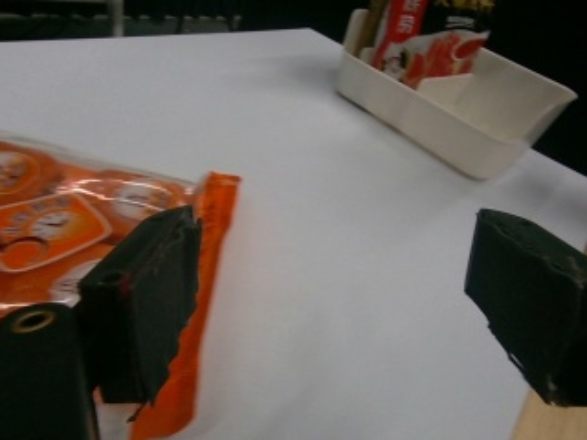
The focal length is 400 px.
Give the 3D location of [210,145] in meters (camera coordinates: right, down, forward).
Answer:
(-0.069, -0.061, 0.330)

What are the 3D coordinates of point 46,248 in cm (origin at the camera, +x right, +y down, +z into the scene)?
(-11.5, 1.3, 18.5)

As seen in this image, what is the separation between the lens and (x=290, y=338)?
0.697ft

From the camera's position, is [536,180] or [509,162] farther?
[536,180]

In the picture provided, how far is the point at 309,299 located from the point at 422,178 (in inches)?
8.12

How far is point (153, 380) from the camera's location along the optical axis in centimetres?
7.5

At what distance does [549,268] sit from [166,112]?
0.337 m

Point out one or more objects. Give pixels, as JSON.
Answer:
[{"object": "bin", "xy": [459, 114]}]

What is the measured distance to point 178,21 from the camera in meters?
2.136

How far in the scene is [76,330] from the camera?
0.211ft

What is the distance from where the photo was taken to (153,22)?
2.257 meters

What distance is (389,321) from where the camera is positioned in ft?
0.785

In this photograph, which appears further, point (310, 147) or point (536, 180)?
point (536, 180)

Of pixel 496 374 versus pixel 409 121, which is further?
pixel 409 121

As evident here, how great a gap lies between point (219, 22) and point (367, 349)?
264.7cm

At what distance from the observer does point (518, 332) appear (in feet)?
0.270

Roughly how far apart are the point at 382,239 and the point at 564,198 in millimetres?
275

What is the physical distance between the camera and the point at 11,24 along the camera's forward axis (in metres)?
1.753
